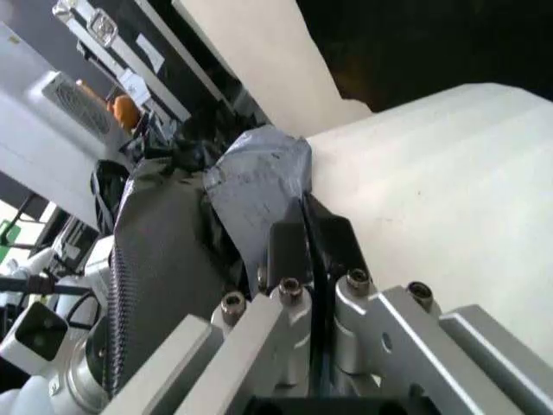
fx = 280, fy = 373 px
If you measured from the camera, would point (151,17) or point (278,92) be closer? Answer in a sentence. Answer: Pretty sure it's point (278,92).
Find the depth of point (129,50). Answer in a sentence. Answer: Point (129,50) sits about 39.8 in away.
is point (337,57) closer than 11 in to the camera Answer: No
